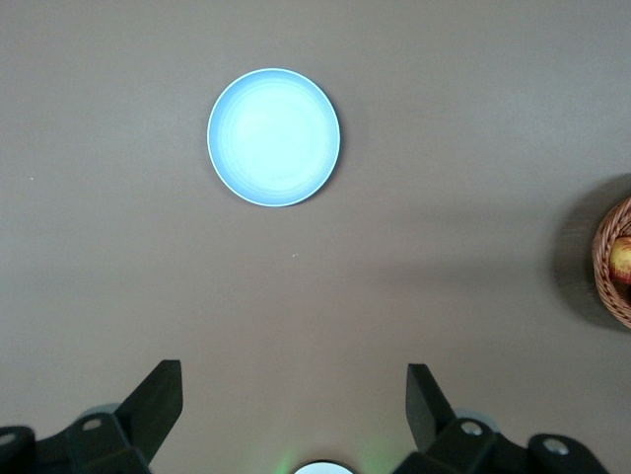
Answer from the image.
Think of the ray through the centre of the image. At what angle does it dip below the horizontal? approximately 78 degrees
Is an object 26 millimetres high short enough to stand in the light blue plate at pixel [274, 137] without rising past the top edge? no
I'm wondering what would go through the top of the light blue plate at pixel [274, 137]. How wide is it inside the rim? approximately 186 millimetres
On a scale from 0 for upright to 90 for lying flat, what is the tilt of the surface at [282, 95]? approximately 84 degrees
